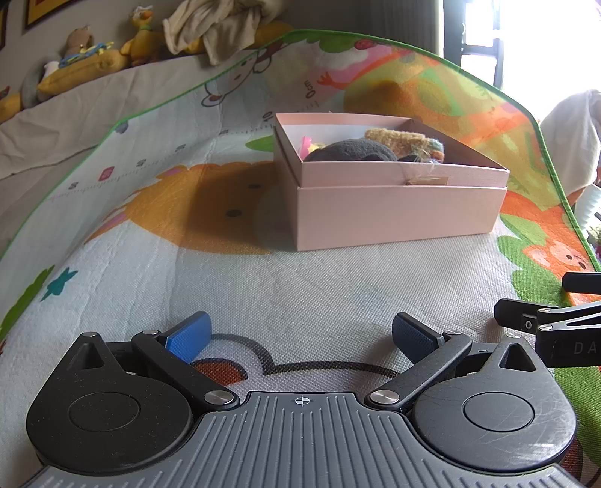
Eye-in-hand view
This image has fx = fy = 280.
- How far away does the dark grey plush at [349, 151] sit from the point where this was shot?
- 20 centimeters
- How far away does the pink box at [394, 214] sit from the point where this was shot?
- 20 centimeters
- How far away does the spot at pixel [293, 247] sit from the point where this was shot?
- 22 centimeters
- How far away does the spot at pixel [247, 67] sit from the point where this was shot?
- 55 centimeters
